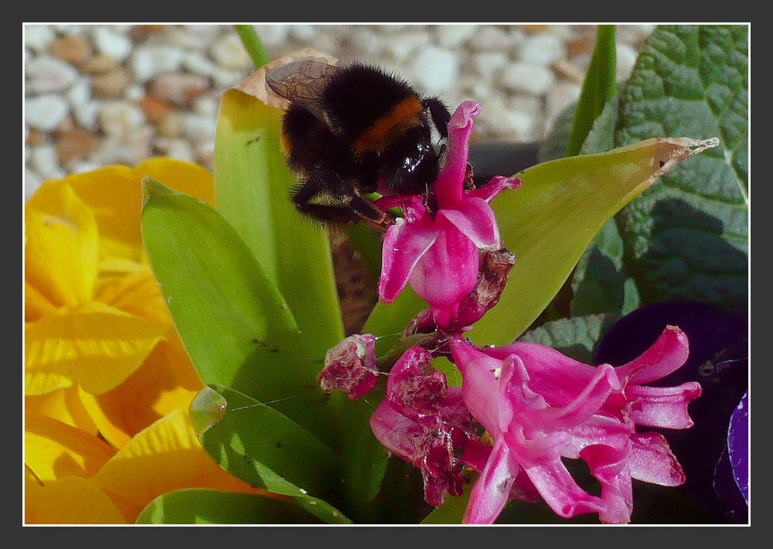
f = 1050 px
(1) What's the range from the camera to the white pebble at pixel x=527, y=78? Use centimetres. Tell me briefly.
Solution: Estimated at 27.2 centimeters.
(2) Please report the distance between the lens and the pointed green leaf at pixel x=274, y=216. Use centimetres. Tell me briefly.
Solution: That's 17.3 centimeters.
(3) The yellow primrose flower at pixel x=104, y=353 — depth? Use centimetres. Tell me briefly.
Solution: The yellow primrose flower at pixel x=104, y=353 sits about 16.8 centimeters away.
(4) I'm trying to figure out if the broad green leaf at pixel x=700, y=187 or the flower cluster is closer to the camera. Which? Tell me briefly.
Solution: That would be the flower cluster.
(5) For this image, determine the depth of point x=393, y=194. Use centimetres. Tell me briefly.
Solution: The camera is 14.4 centimeters from point x=393, y=194.
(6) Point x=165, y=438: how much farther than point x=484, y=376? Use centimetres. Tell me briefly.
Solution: Around 2.8 centimeters deeper.
